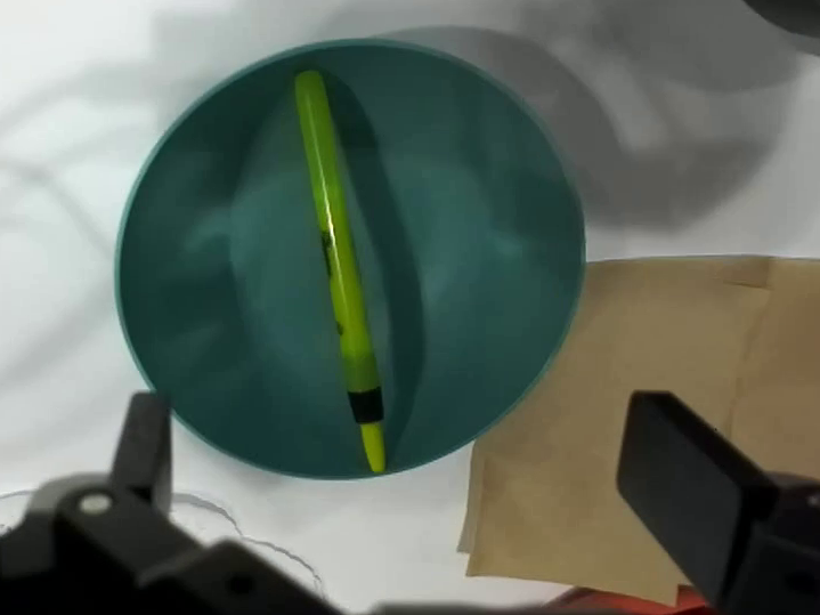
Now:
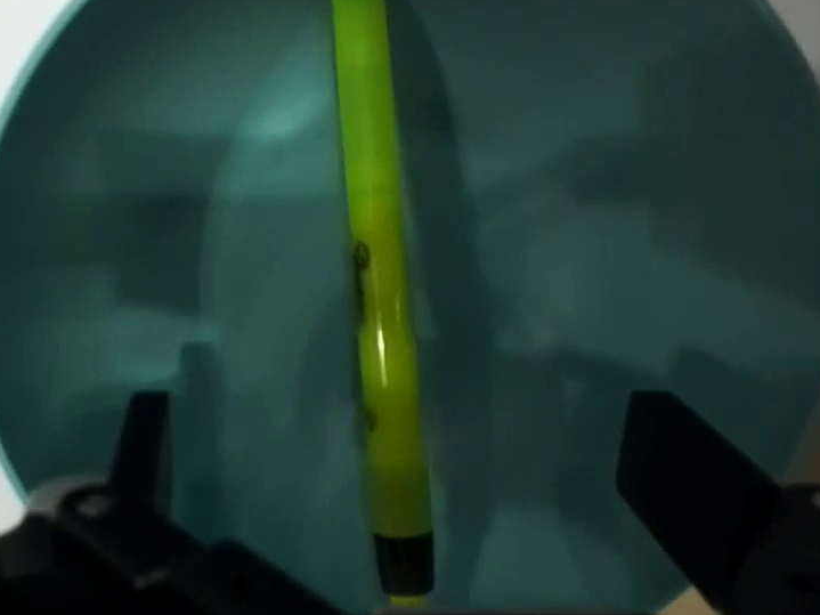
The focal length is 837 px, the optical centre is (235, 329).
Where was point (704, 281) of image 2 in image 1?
[530, 225]
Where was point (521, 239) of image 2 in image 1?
[426, 204]
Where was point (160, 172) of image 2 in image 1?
[201, 194]
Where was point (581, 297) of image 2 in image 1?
[466, 236]
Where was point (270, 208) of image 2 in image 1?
[269, 203]
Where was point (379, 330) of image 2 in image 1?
[340, 280]
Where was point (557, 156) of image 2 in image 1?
[441, 154]
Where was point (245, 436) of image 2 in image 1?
[268, 343]
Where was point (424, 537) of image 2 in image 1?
[376, 390]
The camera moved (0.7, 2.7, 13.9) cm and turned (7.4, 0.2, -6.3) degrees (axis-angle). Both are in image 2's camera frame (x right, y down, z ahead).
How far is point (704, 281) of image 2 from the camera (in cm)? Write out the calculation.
Same point in image 1: (530, 225)
Lens distortion: small
Corrected for the turn = (530, 225) rotated by (-7.4, -0.2, 6.3) degrees = (529, 366)
Parallax in x = 529 - 704 = -175 px
Pixels from centre = 529 - 235 = 294 px
Depth = (focal length · move right - pixels from centre · move ahead) / parallax = (837 · 0.7 - 294 · 13.9) / (-175) = (585.9 - 4086.6) / (-175) = -3500.7 / (-175) = 20.0 cm
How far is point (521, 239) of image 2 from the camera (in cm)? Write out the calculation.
Same point in image 1: (426, 204)
Lens distortion: small
Corrected for the turn = (426, 204) rotated by (-7.4, -0.2, 6.3) degrees = (428, 334)
Parallax in y = 334 - 239 = 95 px
Pixels from centre = 334 - 329 = 5 px
Depth = (focal length · move down - pixels from centre · move ahead) / parallax = (837 · 2.7 - 5 · 13.9) / 95 = (2259.9 - 69.5) / 95 = 2190.4 / 95 = 23.1 cm
